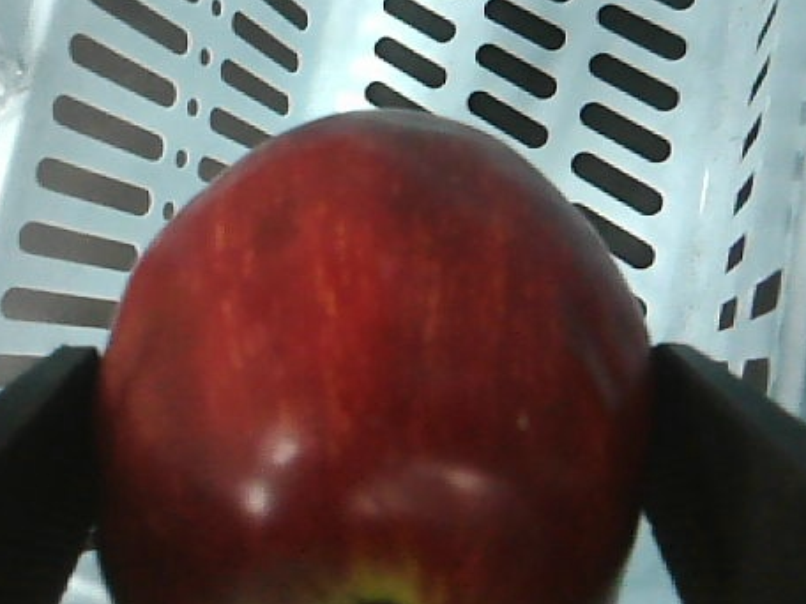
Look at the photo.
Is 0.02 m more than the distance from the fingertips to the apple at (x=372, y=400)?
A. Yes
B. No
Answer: B
